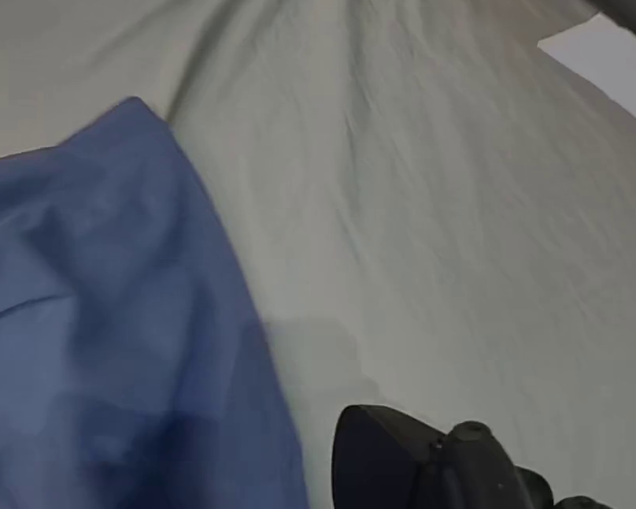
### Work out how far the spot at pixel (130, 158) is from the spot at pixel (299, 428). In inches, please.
I'd say 6.6 in.

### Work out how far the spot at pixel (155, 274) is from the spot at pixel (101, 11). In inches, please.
I'd say 11.4 in.

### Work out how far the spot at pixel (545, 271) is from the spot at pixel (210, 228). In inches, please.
I'd say 7.0 in.

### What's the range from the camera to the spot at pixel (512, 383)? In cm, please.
I'd say 19.4 cm.

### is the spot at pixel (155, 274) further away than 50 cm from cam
no

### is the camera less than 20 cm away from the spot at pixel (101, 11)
no

